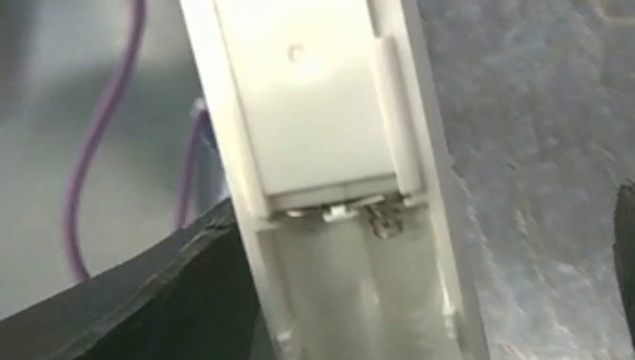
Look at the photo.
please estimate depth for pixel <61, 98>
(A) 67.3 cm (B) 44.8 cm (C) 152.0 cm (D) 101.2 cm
A
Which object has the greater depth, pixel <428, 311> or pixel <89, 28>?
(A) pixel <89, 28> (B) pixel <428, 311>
A
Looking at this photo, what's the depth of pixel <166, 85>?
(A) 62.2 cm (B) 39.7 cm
A
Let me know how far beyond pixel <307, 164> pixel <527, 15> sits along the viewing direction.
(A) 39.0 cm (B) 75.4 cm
A
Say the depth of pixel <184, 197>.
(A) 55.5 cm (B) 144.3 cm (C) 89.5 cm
A
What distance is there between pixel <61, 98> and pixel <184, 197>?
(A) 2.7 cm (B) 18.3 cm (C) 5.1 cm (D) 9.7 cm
B
